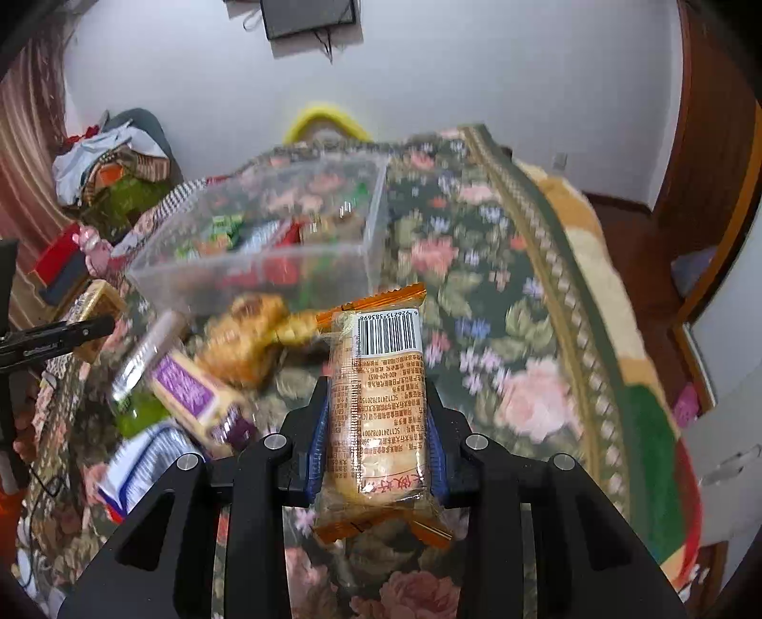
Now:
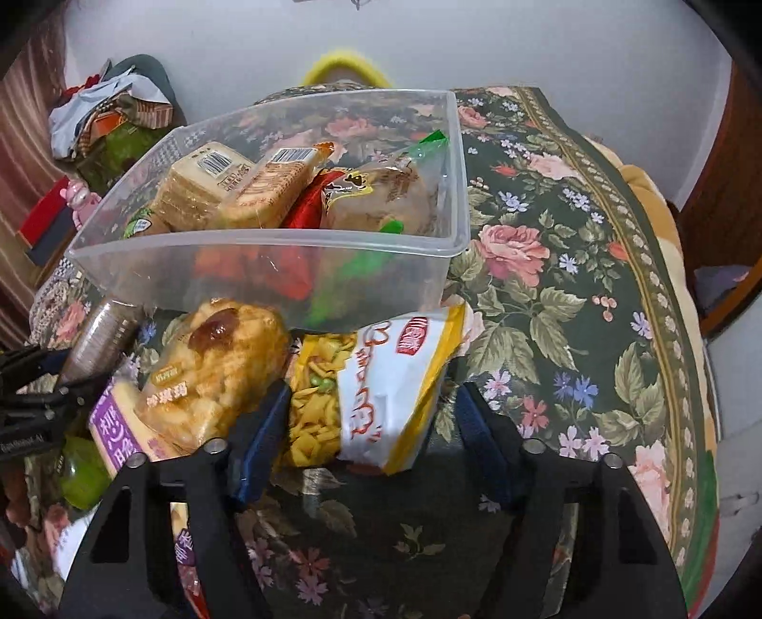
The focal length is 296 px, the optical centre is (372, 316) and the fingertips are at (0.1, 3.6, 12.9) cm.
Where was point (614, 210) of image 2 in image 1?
[523, 214]
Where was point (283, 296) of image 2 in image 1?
[282, 290]
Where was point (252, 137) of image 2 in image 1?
[253, 194]
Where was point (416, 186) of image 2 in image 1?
[353, 221]
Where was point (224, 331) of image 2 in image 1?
[253, 308]
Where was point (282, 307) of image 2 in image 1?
[283, 296]
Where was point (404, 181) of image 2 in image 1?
[348, 220]
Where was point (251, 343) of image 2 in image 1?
[269, 311]
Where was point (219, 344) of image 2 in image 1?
[250, 314]
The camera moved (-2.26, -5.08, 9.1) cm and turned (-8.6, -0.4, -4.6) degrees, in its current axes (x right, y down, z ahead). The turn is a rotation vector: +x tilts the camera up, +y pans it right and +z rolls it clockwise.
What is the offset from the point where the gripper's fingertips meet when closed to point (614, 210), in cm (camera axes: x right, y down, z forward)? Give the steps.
Match in image 1: (523, 214)
Lens distortion: too large to triangulate
Depth by eye ≈ 17.2 cm
Right of the camera ≈ 20.3 cm
Down from the camera ≈ -8.9 cm
From the fingertips = (right, down, depth) - fingertips = (20.3, -8.9, 17.2) - (0.1, 3.6, 12.9) = (20.2, -12.5, 4.3) cm
Between the fingers? no
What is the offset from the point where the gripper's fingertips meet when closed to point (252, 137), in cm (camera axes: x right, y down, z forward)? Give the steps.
Match in image 1: (253, 194)
Lens distortion: too large to triangulate
Depth by eye ≈ 20.2 cm
Right of the camera ≈ -10.1 cm
Down from the camera ≈ -15.2 cm
From the fingertips = (right, down, depth) - fingertips = (-10.1, -15.2, 20.2) - (0.1, 3.6, 12.9) = (-10.2, -18.8, 7.3) cm
Between the fingers? no
